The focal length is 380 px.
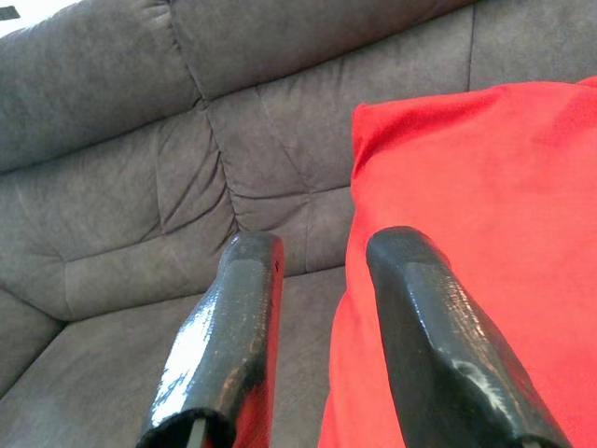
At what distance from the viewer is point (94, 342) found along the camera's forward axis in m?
0.68

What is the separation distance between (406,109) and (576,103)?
19.0 cm

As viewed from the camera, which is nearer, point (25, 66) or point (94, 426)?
point (94, 426)

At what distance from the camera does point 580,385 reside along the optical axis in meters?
0.24

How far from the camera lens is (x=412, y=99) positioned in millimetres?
510

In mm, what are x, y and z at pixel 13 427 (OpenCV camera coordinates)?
(-431, 304, 563)

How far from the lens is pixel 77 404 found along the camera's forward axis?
0.55 meters

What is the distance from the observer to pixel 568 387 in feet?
0.81

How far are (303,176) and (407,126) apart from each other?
174 mm

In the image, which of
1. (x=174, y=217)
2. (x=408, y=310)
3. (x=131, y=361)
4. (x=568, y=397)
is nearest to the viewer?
(x=408, y=310)

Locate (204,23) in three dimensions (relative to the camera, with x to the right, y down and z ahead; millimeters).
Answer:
(-141, -288, 545)

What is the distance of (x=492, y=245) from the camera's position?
355mm

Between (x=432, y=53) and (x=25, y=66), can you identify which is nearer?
(x=432, y=53)

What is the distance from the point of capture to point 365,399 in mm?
298

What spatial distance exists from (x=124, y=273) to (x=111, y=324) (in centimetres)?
10.1

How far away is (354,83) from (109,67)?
0.38m

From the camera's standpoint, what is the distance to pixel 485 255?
13.73 inches

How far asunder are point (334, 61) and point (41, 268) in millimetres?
678

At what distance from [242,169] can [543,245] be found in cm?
44.2

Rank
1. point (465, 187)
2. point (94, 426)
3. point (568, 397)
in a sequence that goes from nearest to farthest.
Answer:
point (568, 397), point (465, 187), point (94, 426)

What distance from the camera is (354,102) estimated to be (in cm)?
54.6

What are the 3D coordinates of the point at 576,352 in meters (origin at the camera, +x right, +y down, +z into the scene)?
(0.189, 0.089, 0.260)
